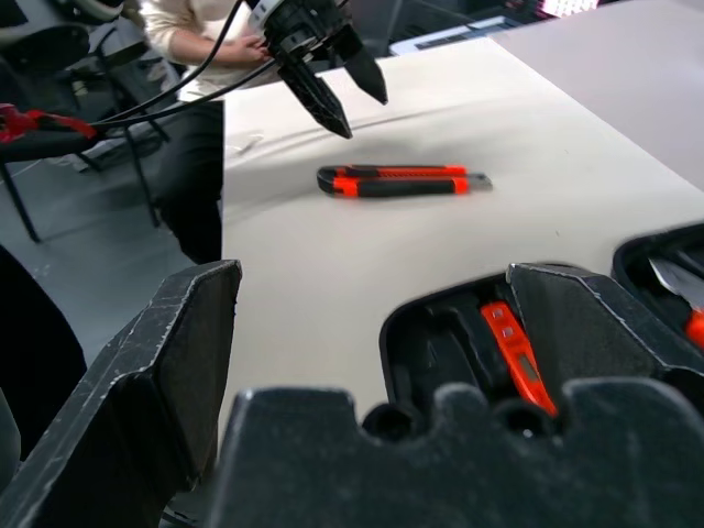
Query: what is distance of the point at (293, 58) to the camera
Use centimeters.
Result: 34.9 cm
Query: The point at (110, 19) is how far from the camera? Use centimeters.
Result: 34.7 cm
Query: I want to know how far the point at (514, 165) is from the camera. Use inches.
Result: 15.0 in
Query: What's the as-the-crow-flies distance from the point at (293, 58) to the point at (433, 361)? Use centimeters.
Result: 25.9 cm
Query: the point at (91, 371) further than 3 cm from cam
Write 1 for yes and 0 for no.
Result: 1
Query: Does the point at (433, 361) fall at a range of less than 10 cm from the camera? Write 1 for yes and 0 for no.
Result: 0
